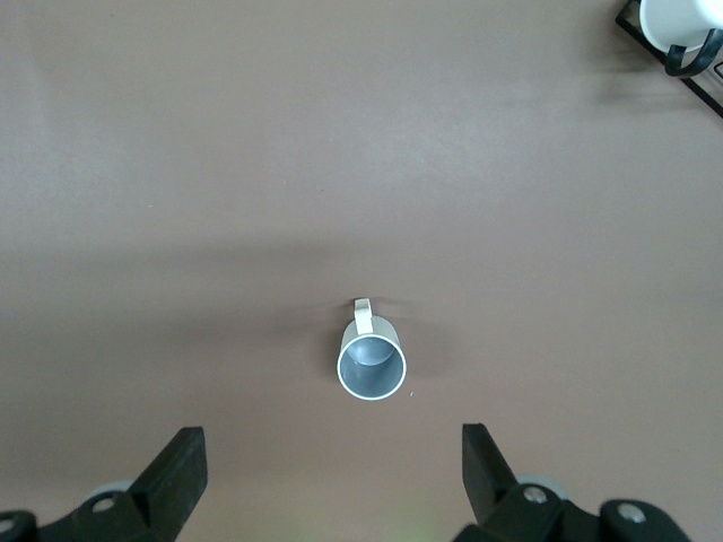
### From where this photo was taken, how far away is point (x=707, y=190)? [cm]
56.7

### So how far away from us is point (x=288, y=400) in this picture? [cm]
62.9

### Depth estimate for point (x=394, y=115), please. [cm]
55.1

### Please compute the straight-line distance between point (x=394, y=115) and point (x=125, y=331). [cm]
47.0

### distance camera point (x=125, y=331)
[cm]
60.9

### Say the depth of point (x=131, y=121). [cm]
55.4

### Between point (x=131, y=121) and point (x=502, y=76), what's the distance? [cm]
47.2

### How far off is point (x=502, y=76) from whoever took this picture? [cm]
54.1

